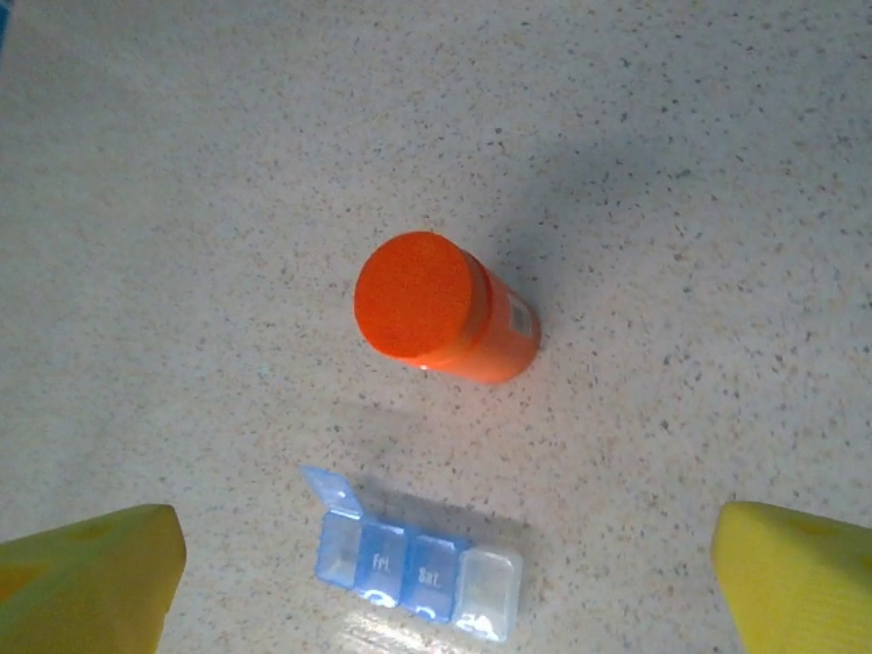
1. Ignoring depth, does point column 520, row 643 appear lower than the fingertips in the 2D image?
yes
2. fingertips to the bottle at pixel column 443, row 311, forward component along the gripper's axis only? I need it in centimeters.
roughly 11.0 cm
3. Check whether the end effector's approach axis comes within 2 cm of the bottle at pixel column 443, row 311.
yes
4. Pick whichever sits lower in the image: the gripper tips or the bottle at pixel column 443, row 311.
the gripper tips
